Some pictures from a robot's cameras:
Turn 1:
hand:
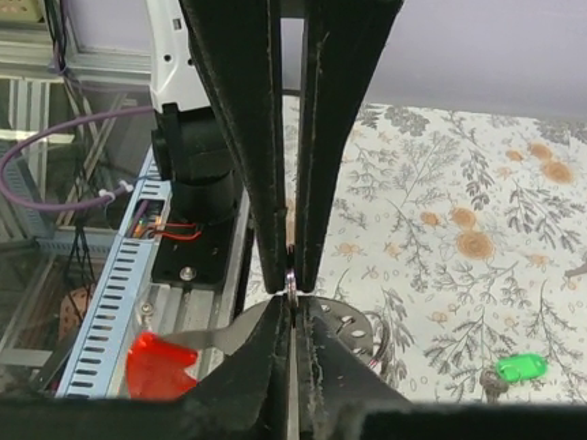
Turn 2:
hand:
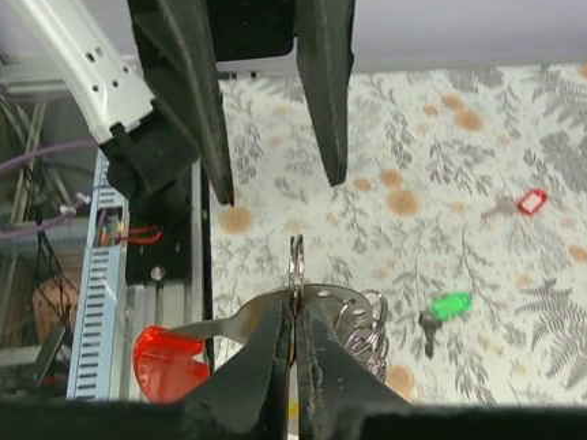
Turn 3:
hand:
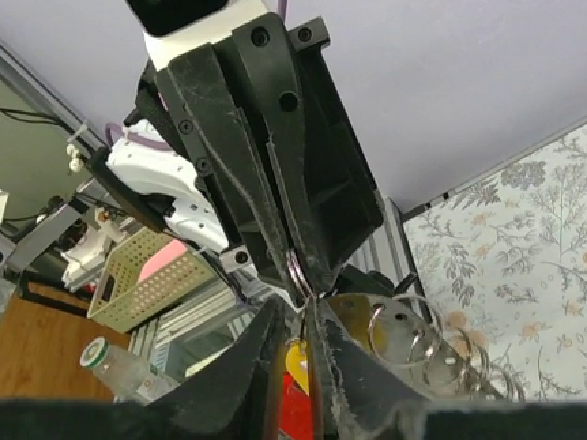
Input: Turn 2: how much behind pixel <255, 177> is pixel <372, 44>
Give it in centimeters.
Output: 17.0 cm
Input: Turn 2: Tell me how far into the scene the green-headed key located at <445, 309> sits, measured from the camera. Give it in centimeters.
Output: 55.7 cm
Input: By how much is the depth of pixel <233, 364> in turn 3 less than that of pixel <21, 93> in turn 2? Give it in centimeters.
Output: 66.8 cm
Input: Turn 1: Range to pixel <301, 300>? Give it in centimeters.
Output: 13.9 cm
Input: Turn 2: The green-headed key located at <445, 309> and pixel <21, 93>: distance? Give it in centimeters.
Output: 64.7 cm
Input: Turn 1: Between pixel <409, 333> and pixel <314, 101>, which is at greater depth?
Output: pixel <409, 333>
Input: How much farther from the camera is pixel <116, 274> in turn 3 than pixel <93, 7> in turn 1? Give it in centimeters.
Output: 46.6 cm
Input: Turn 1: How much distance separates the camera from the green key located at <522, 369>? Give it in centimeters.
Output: 45.9 cm
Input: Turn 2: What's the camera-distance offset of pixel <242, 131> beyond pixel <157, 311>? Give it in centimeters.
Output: 15.6 cm
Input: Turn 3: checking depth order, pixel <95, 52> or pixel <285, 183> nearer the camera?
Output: pixel <285, 183>
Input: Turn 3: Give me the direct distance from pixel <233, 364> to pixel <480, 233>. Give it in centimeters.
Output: 63.9 cm
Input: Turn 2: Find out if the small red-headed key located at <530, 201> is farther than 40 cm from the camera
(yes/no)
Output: yes
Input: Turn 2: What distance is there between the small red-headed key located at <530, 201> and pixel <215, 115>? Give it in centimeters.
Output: 58.6 cm
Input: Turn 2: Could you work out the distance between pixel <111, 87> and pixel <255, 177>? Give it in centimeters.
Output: 22.5 cm
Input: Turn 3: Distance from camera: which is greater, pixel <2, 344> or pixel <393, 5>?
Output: pixel <2, 344>
